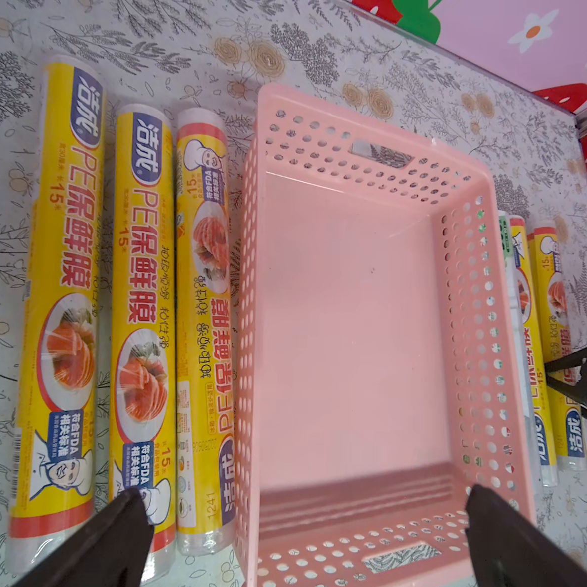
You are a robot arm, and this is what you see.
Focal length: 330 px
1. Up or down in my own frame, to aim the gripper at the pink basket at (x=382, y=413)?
down
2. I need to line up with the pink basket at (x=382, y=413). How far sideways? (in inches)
right: 2.7 inches
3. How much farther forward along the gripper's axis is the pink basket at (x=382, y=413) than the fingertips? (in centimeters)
18.7 centimeters
